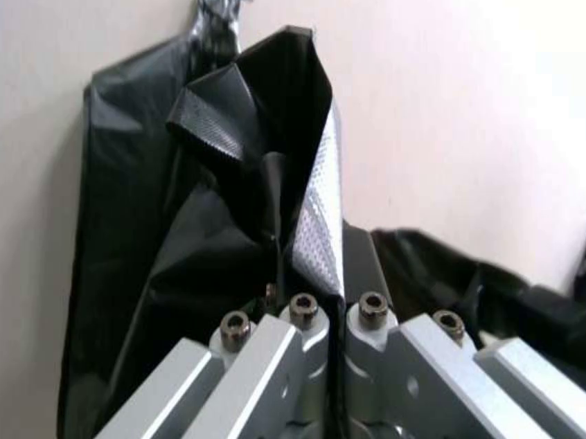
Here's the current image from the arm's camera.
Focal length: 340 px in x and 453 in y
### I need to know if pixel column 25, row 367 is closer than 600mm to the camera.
yes

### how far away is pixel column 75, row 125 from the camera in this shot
36.5cm

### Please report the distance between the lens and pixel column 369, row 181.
59.7cm

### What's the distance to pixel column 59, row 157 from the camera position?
36.2cm

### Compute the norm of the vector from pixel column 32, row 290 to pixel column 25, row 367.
6.9cm

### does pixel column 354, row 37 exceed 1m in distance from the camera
no

